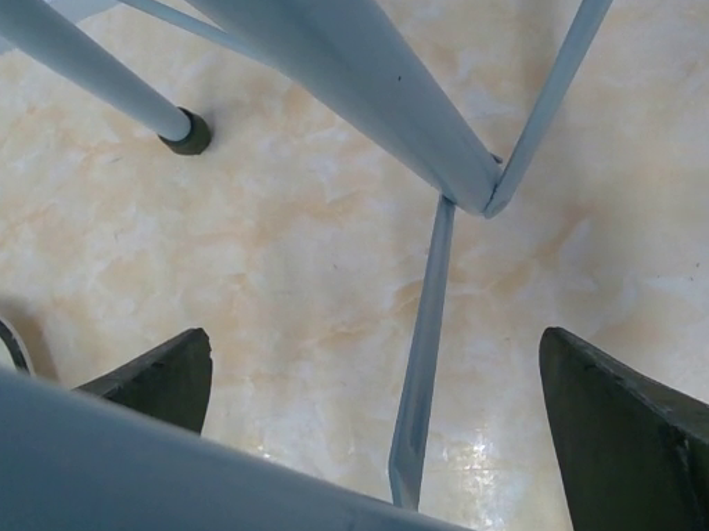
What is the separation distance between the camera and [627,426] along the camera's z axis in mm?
93

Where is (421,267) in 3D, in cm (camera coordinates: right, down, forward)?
(2.7, 0.1, 23.4)

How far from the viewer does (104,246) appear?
0.987ft

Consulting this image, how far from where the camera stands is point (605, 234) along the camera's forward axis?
207 mm

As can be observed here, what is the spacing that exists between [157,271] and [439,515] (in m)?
0.166

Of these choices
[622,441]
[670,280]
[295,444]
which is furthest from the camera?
[295,444]

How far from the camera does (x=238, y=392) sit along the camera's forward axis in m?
0.261

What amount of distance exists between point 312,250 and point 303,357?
44 mm

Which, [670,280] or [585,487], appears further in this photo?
[670,280]

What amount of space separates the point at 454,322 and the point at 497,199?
0.049 meters

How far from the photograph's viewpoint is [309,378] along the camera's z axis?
9.79 inches

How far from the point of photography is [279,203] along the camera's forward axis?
26.3 cm

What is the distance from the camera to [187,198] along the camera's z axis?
0.283 m

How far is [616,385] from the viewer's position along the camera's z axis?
0.327 ft

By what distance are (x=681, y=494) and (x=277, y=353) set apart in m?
0.195

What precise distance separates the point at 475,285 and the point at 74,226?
0.208 metres

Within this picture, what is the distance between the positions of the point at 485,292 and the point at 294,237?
0.086m

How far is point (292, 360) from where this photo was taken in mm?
253

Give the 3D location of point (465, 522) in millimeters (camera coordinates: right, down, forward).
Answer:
(41, 94, 217)

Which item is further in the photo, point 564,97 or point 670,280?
point 564,97

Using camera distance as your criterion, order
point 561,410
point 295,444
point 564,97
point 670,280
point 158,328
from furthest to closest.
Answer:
point 158,328, point 295,444, point 564,97, point 670,280, point 561,410

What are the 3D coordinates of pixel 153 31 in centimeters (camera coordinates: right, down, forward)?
(-10.0, -11.7, 30.3)

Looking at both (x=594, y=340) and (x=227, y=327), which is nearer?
(x=594, y=340)
